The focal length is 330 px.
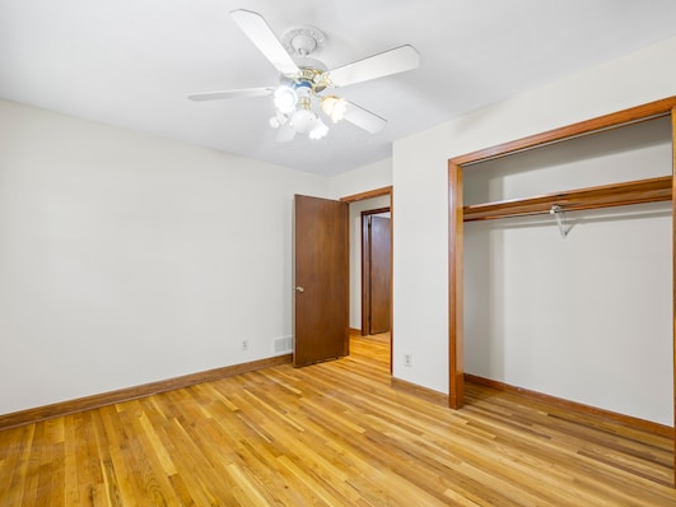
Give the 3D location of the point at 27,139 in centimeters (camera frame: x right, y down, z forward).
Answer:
(-241, -88, 239)

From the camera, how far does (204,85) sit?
219 cm

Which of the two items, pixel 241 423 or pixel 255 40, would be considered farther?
pixel 241 423

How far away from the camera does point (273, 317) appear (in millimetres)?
3940

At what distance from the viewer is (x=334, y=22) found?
167 centimetres

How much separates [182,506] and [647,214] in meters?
3.52

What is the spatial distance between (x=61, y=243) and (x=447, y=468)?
3240 mm

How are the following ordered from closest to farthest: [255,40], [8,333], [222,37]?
[255,40] → [222,37] → [8,333]

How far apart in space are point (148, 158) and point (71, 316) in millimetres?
1530

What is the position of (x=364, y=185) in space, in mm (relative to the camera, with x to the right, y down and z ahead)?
(312, -851, 4185)

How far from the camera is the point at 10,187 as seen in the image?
7.59ft

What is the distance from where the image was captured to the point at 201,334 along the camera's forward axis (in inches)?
130

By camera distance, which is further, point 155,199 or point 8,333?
point 155,199

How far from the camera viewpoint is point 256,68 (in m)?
2.01

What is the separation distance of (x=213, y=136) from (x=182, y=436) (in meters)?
2.57

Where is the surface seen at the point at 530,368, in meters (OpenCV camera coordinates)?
(1.71, 1.04, 3.08)

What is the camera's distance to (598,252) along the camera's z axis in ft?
9.03

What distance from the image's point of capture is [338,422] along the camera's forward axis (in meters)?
2.52

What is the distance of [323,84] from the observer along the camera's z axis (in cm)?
172

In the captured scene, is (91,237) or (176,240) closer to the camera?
(91,237)

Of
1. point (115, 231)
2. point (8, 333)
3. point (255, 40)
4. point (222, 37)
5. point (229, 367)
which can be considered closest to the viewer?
point (255, 40)

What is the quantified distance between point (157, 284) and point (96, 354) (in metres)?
0.76

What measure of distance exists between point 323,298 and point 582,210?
270 cm
